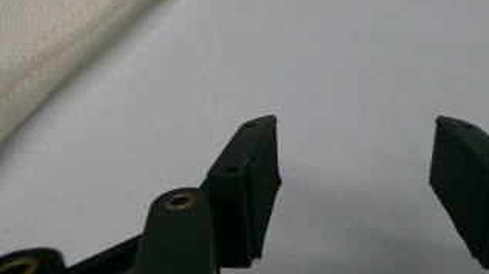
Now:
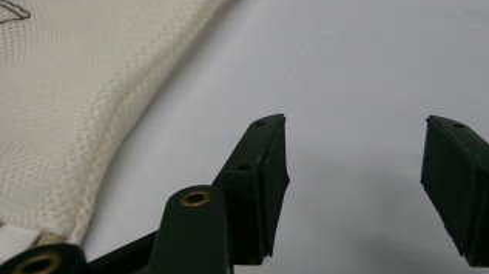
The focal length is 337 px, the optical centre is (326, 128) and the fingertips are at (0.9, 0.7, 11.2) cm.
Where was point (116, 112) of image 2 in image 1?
[5, 96]
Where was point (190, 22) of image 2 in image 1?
[102, 12]
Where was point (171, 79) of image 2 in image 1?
[78, 67]
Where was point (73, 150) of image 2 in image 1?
out of view
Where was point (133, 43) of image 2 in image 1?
[34, 29]
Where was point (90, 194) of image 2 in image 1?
out of view
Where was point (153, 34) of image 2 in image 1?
[58, 21]
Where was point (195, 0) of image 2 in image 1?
out of view
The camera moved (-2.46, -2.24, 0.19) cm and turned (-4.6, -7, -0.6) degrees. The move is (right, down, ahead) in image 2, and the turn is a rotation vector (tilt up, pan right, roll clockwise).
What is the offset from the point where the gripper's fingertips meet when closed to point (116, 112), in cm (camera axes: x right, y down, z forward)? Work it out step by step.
Same point in image 1: (5, 96)
Lens distortion: small
With the camera's turn undone = (5, 96) rotated by (4.6, 7, 0.6) degrees = (73, 70)
Shift in x = 73 - 116 = -43 px
Pixels from centre = 73 - 326 = -253 px
Depth = (focal length · move right - pixels from centre · move ahead) / shift = (337 · (-2.46) - (-253) · 0.19) / (-43) = (-829.02 - (-48.07)) / (-43) = -780.95 / (-43) = 18.2 cm
Right of the camera ≈ -11.5 cm
Down from the camera ≈ -0.9 cm
Offset = (right, down, depth) - fingertips = (-11.5, -0.9, 18.2) - (0.9, 0.7, 11.2) = (-12.4, -1.6, 7.0) cm
Between the fingers? no
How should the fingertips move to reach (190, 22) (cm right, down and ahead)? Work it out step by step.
Same point in image 1: (102, 12)
Lens distortion: small
With the camera's turn undone = (102, 12) rotated by (4.6, 7, 0.6) degrees = (153, -12)
Shift in x = 153 - 190 = -37 px
Pixels from centre = 153 - 326 = -173 px
Depth = (focal length · move right - pixels from centre · move ahead) / shift = (337 · (-2.46) - (-173) · 0.19) / (-37) = (-829.02 - (-32.87)) / (-37) = -796.15 / (-37) = 21.5 cm
Right of the camera = (x - centre x) · depth / focal length = (190 - 326) · 21.5 / 337 = -8.7 cm
Down from the camera = (y - centre y) · depth / focal length = (22 - 128) · 21.5 / 337 = -6.8 cm
Offset = (right, down, depth) - fingertips = (-8.7, -6.8, 21.5) - (0.9, 0.7, 11.2) = (-9.6, -7.5, 10.3) cm
Between the fingers? no
